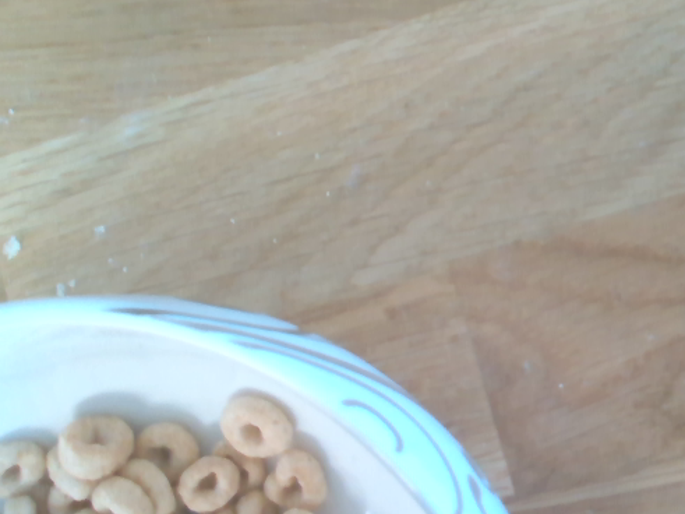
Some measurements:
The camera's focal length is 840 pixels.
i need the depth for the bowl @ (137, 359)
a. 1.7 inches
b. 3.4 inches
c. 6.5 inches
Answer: c
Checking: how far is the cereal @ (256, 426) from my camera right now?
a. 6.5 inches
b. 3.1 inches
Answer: a
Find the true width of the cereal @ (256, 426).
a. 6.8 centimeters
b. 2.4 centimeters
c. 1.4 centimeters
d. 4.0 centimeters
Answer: c
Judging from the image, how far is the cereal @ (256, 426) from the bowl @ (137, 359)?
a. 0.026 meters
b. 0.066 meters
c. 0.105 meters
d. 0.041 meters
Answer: a
